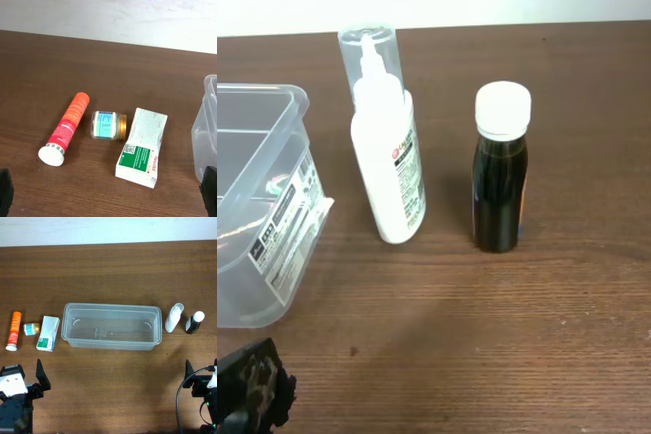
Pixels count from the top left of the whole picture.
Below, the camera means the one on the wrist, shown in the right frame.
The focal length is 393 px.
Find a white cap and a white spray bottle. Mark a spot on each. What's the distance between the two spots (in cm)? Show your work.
White cap: at (503, 110), depth ≈ 20.9 cm
White spray bottle: at (386, 138), depth ≈ 22.1 cm
Difference in the image plane ≈ 6.6 cm
Depth difference = 22.1 - 20.9 = 1.2 cm
Straight-line distance = sqrt(difference in the image plane^2 + depth difference^2) = sqrt(6.6^2 + 1.2^2) = 6.7 cm
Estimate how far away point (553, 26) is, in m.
0.552
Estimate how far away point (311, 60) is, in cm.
50.4
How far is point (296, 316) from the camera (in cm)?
25.1
